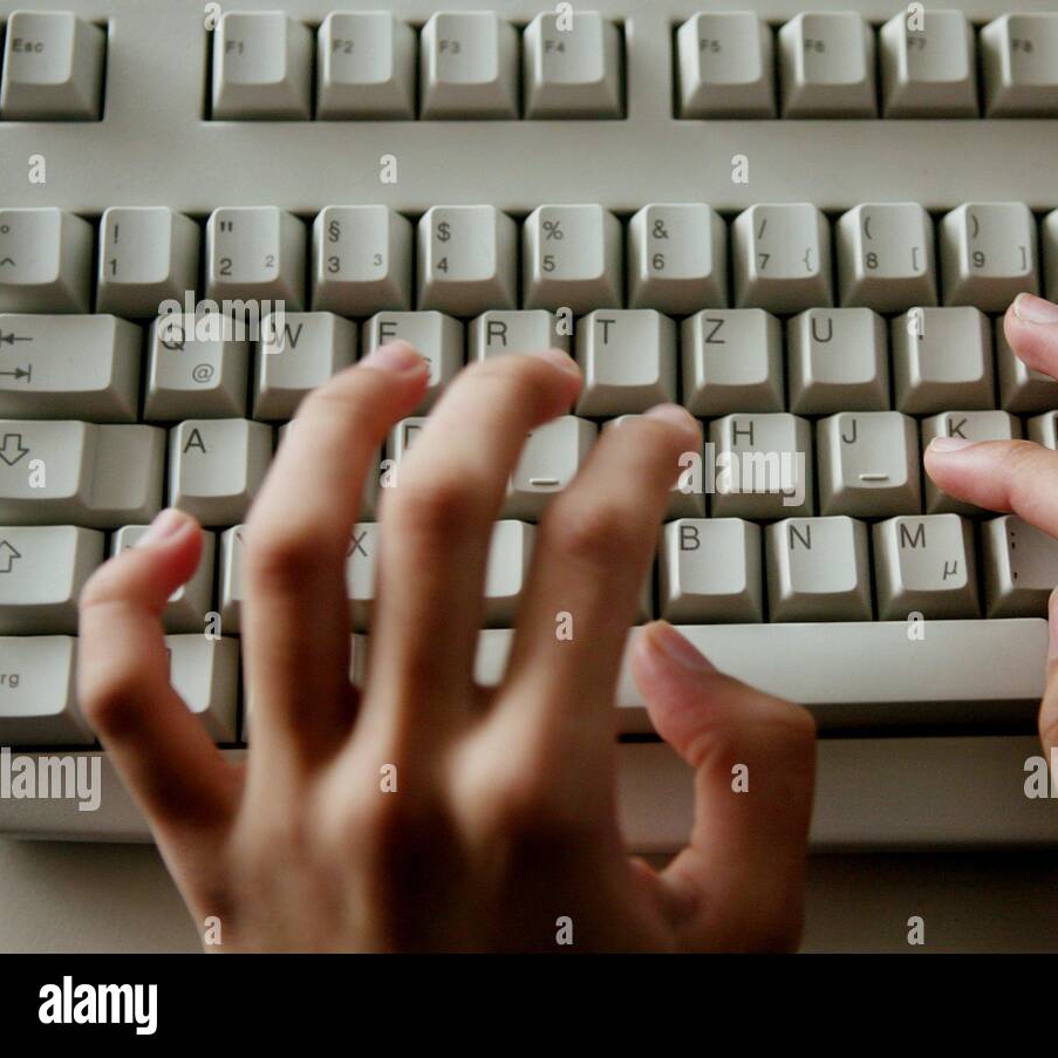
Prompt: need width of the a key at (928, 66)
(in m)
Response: 0.019 m

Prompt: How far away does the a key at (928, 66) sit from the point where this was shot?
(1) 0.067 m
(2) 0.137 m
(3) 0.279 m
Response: 3

